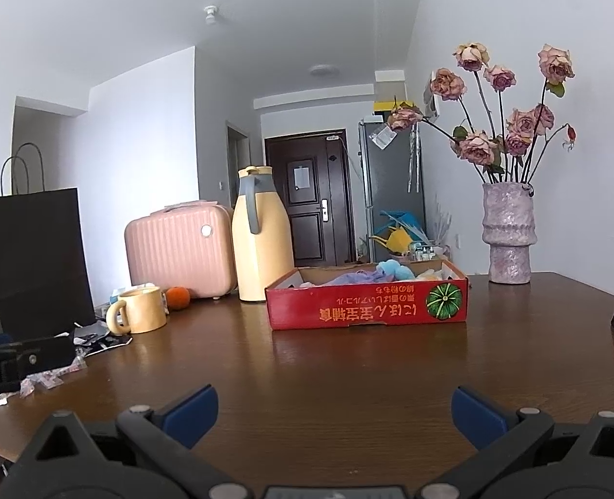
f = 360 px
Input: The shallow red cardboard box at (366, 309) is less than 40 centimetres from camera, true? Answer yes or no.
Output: no
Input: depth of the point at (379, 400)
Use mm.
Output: around 328 millimetres
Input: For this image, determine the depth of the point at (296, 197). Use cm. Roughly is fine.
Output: around 517 centimetres
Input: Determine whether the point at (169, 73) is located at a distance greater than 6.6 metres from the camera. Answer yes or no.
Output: no
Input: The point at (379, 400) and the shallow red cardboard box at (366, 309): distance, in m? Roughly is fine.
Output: around 0.23 metres
